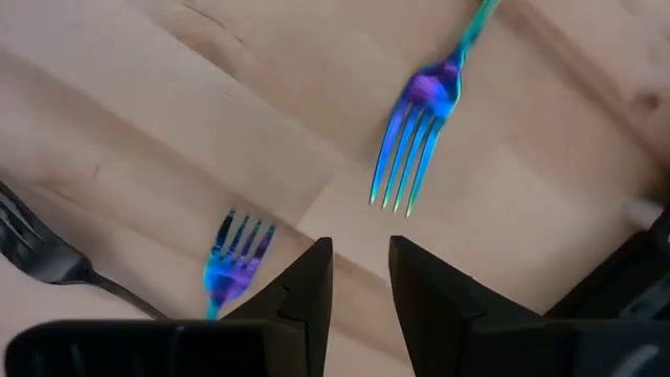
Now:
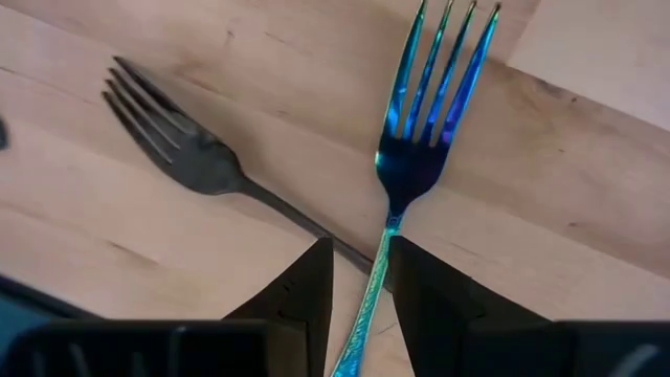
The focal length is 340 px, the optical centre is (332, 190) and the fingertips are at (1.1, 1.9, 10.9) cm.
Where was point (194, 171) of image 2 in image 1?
[44, 266]
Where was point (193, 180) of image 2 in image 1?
[42, 273]
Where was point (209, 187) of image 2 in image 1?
[58, 279]
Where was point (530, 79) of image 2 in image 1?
[308, 238]
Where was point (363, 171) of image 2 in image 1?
[194, 274]
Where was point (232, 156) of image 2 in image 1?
[83, 257]
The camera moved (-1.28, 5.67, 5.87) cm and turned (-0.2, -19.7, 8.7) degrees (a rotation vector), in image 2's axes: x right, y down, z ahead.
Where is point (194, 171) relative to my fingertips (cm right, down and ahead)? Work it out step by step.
Match in image 1: (44, 266)
Lens distortion: small
With the camera's turn undone = (44, 266) rotated by (0.2, 19.7, -8.7) degrees = (215, 278)
Parallax in y = 278 - 171 = 107 px
Pixels from centre = 278 - 190 = 88 px
Depth = (focal length · move down - pixels from centre · move ahead) / parallax = (340 · 5.67 - 88 · 5.87) / 107 = (1927.8 - 516.56) / 107 = 1411.24 / 107 = 13.2 cm
Right of the camera = (x - centre x) · depth / focal length = (194 - 332) · 13.2 / 340 = -5.4 cm
Down from the camera = (y - centre y) · depth / focal length = (171 - 190) · 13.2 / 340 = -0.7 cm
From the fingertips = (right, down, depth) - fingertips = (-5.4, -0.7, 13.2) - (1.1, 1.9, 10.9) = (-6.5, -2.6, 2.3) cm
Between the fingers? no
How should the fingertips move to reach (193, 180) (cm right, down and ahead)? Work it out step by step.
Match in image 1: (42, 273)
Lens distortion: small
With the camera's turn undone = (42, 273) rotated by (0.2, 19.7, -8.7) degrees = (215, 284)
Parallax in y = 284 - 180 = 104 px
Pixels from centre = 284 - 190 = 94 px
Depth = (focal length · move down - pixels from centre · move ahead) / parallax = (340 · 5.67 - 94 · 5.87) / 104 = (1927.8 - 551.78) / 104 = 1376.02 / 104 = 13.2 cm
Right of the camera = (x - centre x) · depth / focal length = (193 - 332) · 13.2 / 340 = -5.4 cm
Down from the camera = (y - centre y) · depth / focal length = (180 - 190) · 13.2 / 340 = -0.4 cm
From the fingertips = (right, down, depth) - fingertips = (-5.4, -0.4, 13.2) - (1.1, 1.9, 10.9) = (-6.5, -2.3, 2.3) cm
Between the fingers? no
